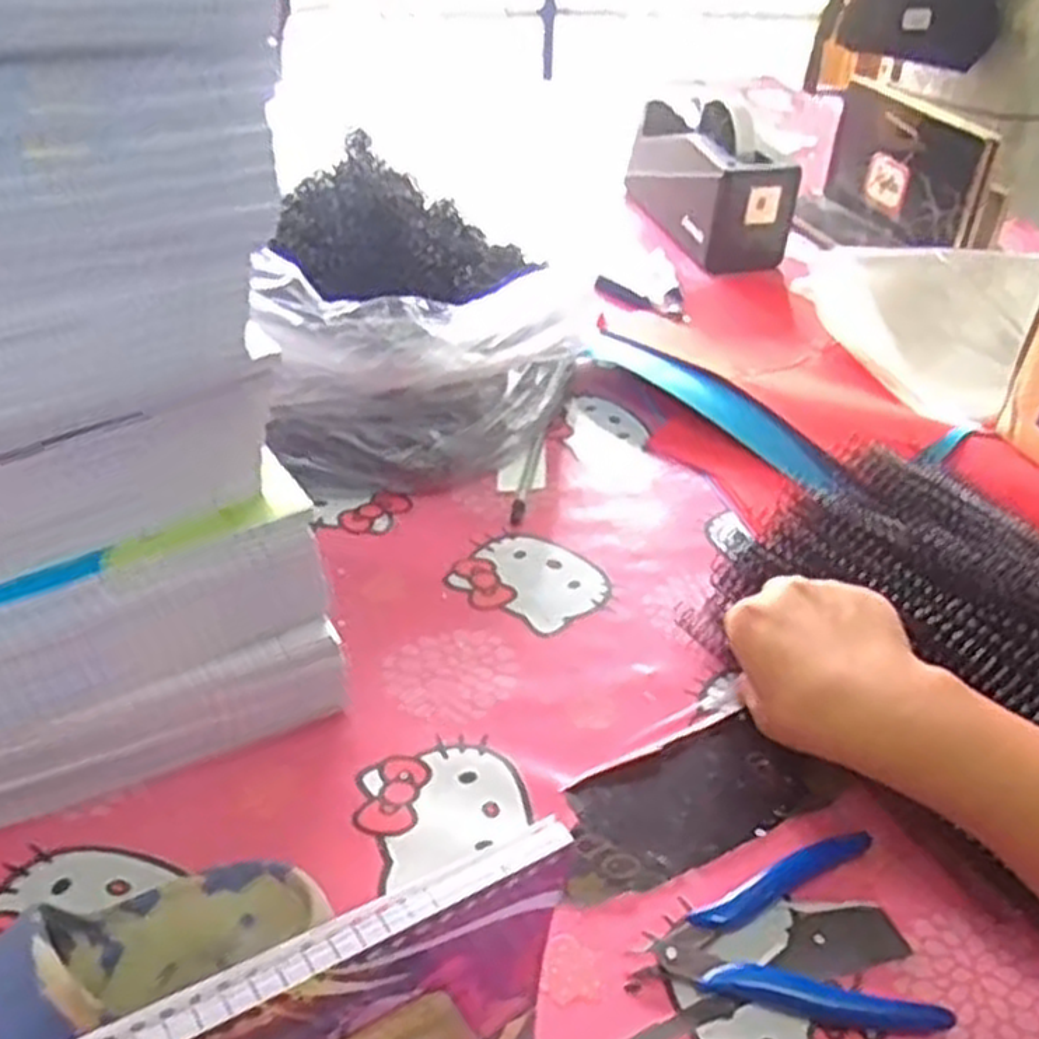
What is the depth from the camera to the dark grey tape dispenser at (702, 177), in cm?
93.2
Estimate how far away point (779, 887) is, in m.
0.41
